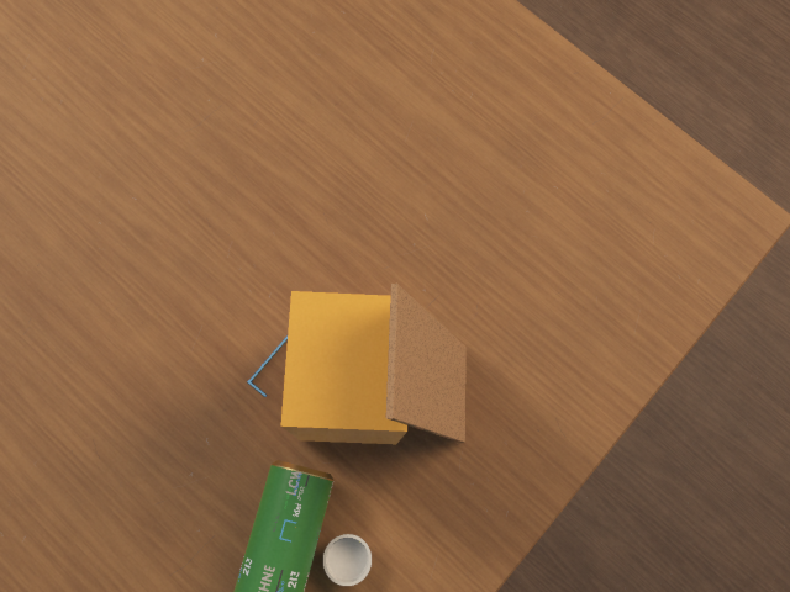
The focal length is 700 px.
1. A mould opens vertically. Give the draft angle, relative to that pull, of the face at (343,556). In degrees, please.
90
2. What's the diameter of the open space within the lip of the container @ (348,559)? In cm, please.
3.5
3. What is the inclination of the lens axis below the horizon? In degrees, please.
75
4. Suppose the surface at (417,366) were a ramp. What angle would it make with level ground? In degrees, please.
70
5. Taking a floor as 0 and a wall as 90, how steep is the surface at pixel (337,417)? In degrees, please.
0
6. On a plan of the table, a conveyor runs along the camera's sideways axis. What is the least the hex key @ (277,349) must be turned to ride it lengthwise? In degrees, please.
52
